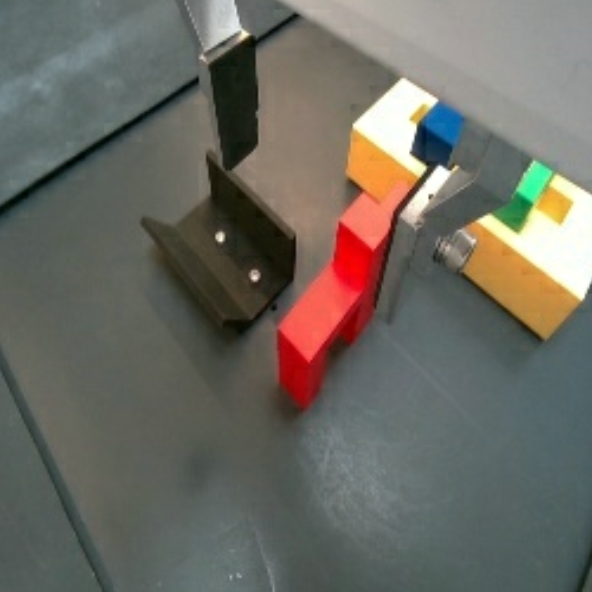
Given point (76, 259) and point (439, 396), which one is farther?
point (76, 259)

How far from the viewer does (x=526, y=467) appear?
29.0cm

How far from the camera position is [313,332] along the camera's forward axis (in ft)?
0.847

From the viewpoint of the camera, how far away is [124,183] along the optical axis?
1.341 feet

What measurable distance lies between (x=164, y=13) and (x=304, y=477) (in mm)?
450

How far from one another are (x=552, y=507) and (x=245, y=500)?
0.750 ft

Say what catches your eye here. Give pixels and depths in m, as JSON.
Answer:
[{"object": "yellow board", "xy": [493, 228], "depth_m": 0.321}, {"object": "fixture", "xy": [223, 256], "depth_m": 0.360}]

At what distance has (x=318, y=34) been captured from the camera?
0.547 metres

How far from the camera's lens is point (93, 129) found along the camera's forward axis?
0.428 metres

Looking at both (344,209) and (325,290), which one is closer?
(325,290)

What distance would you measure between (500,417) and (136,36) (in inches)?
19.81

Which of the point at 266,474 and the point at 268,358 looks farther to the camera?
the point at 268,358

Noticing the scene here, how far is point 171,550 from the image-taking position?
25.8 cm

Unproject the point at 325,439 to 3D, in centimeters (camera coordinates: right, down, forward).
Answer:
(2.3, 8.5, 29.5)

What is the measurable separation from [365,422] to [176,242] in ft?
0.691

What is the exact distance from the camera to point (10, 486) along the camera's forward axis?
0.253 m

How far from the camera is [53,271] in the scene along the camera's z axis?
0.356 meters

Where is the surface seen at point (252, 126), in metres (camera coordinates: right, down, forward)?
(-0.021, -0.061, 0.177)
